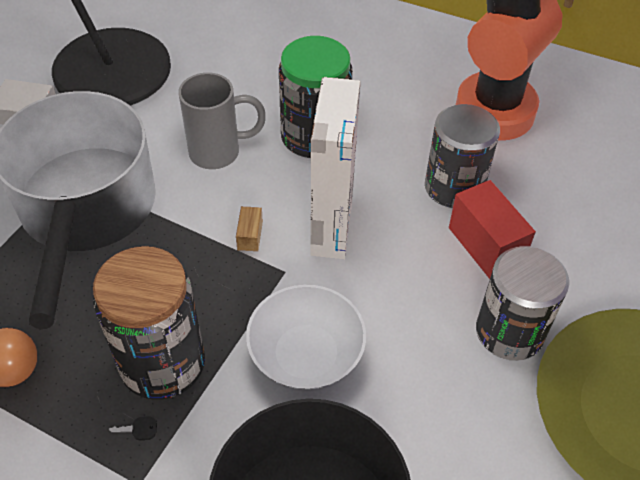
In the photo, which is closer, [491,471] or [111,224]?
[491,471]

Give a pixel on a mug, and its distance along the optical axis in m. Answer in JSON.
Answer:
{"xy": [215, 122], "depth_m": 0.944}

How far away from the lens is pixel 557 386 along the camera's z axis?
2.660 feet

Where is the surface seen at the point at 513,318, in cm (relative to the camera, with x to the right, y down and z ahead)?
(19.0, 7.7, 78.0)

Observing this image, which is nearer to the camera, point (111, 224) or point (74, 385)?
point (74, 385)

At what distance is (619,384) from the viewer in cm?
82.3

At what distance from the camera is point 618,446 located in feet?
2.56

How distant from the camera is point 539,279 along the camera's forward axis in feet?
2.54

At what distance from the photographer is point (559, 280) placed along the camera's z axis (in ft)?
2.54

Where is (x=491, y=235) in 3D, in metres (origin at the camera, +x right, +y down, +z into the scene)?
(0.187, -0.005, 0.868)

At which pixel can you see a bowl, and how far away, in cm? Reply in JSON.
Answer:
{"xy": [306, 336], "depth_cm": 85.3}

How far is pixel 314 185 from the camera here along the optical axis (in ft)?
2.71

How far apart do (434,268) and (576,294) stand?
16.1 centimetres

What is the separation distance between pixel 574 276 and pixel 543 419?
20.1 centimetres

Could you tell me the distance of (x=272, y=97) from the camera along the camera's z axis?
108.8 centimetres

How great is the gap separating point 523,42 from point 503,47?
29 millimetres

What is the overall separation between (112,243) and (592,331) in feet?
1.79

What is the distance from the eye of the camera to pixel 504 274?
30.58 inches

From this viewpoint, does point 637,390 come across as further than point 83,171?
No
